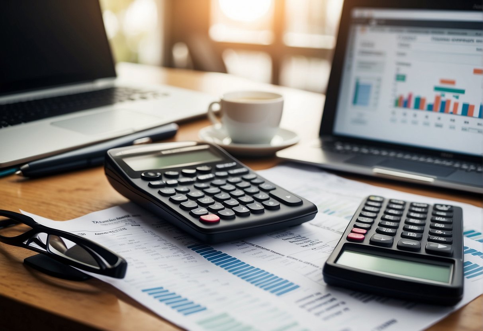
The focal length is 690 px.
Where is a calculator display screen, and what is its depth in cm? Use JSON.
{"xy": [397, 267], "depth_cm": 46.9}
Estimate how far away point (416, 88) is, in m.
0.69
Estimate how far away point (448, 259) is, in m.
0.47
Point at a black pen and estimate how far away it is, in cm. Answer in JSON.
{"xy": [93, 153], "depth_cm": 66.2}
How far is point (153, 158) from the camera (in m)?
0.60
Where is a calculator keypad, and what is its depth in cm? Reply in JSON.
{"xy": [404, 225], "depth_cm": 51.8}
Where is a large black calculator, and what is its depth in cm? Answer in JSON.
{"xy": [203, 190], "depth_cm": 55.4}
